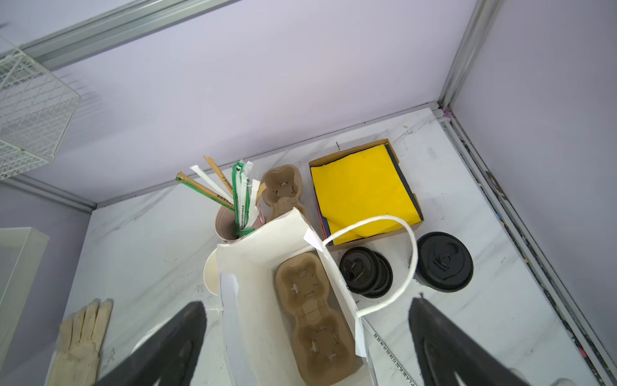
I need to center on the takeout coffee. Shift left or right? Answer: right
How much should the hand move up or down, in its own frame, to line up with the cardboard cup carrier? Round it. Answer: down by 32 centimeters
The takeout coffee — how far ahead of the fingertips along the approach axis? Round it. Answer: roughly 19 centimeters
Side offset from my fingertips to the cardboard cup carrier? Round it. Answer: right by 2 centimeters
